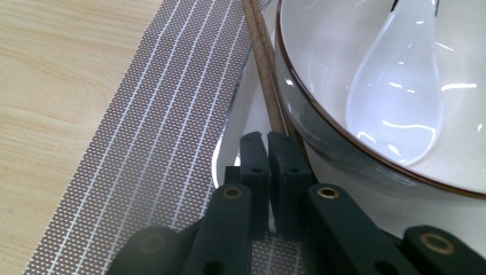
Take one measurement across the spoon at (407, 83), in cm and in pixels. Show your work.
Actual size ≈ 3.7 cm
Opposite edges: (352, 83), (439, 83)
Size in pixels = 439 - 352 = 87 px
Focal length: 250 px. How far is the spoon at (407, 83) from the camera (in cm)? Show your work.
Distance = focal length · actual size / size in pixels = 250 · 3.7 / 87 = 10.6 cm
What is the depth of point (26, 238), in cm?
12.9
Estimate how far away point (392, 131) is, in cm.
11.4
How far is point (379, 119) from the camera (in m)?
0.12
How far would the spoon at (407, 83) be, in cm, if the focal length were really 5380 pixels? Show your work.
Distance = focal length · actual size / size in pixels = 5380 · 3.7 / 87 = 228.8 cm
